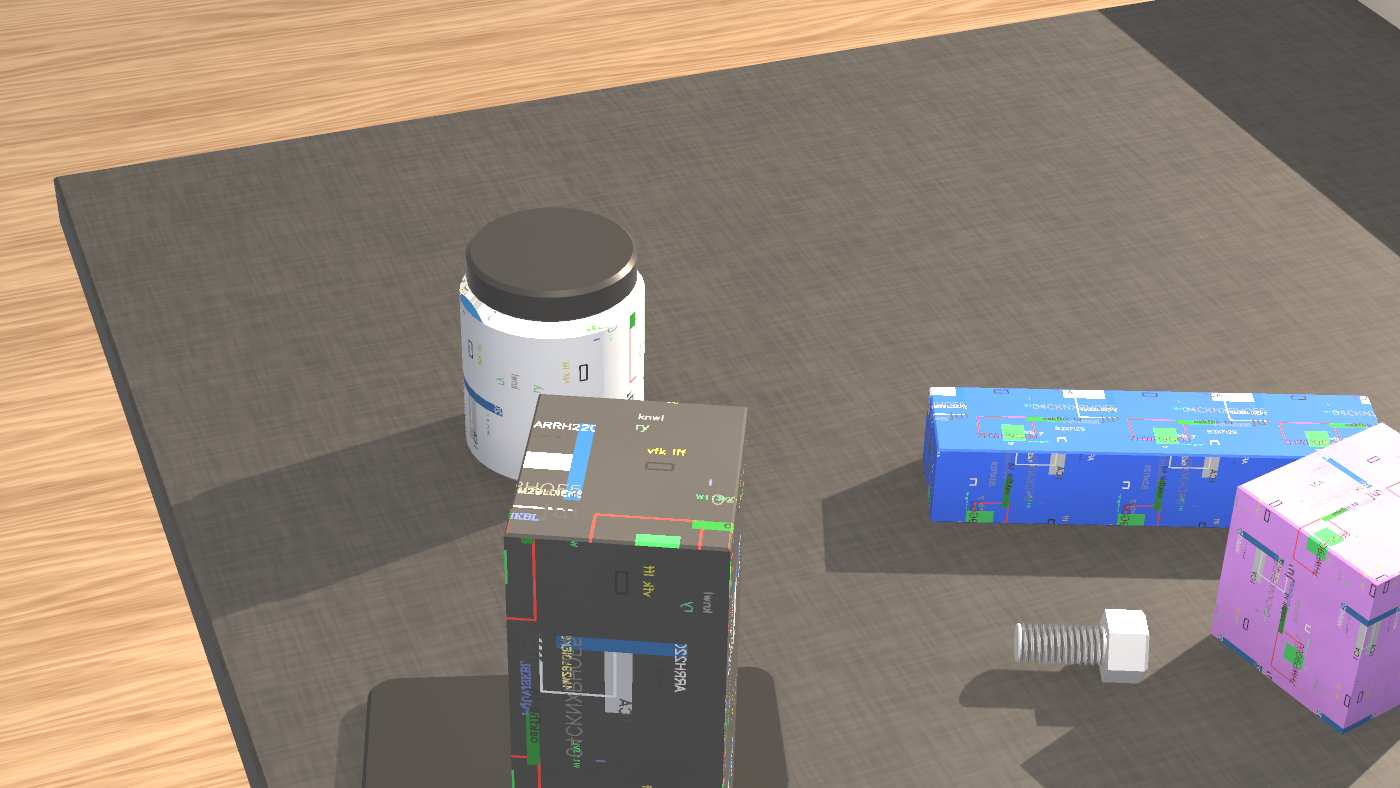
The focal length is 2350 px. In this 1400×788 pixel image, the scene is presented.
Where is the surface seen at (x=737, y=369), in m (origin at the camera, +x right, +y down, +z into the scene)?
(0.017, -0.011, 1.091)

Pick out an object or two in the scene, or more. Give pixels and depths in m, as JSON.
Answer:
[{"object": "box", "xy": [1320, 578], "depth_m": 0.875}, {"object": "bolt", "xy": [1091, 645], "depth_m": 0.909}]

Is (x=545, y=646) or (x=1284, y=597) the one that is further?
(x=1284, y=597)

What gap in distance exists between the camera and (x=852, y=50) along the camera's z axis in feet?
4.495

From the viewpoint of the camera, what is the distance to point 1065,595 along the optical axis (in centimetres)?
95.9

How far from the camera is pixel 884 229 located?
120.0 cm

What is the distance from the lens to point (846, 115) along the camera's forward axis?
51.29 inches

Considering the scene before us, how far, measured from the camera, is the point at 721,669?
0.690 meters

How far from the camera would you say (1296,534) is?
87.9 centimetres

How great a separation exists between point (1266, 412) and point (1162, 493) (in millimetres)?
60

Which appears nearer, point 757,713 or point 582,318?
point 757,713

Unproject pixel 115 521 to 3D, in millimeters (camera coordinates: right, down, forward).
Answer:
(-500, 109, 2010)

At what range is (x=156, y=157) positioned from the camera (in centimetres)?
254.1

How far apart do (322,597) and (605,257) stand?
182 mm

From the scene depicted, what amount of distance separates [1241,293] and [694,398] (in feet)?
0.940

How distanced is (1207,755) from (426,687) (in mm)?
295

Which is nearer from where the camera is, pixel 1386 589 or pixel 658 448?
pixel 658 448

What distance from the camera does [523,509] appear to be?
0.678 metres
